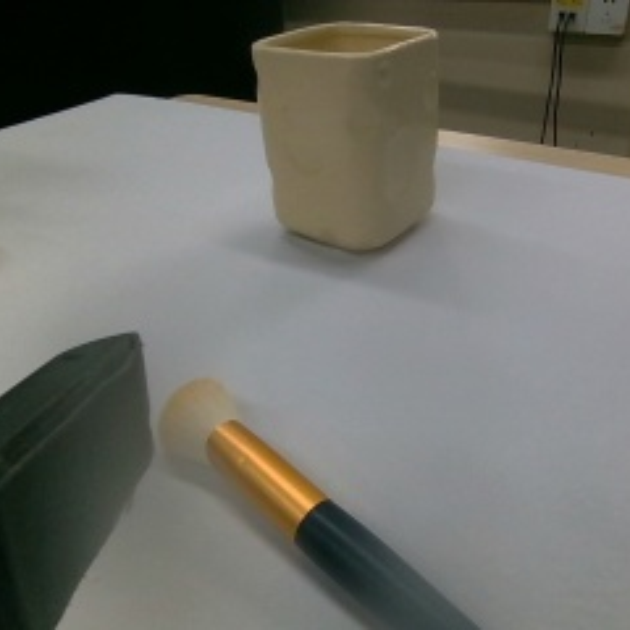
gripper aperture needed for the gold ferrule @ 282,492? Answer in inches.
0.6 inches

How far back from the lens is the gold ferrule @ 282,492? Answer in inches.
6.8 inches

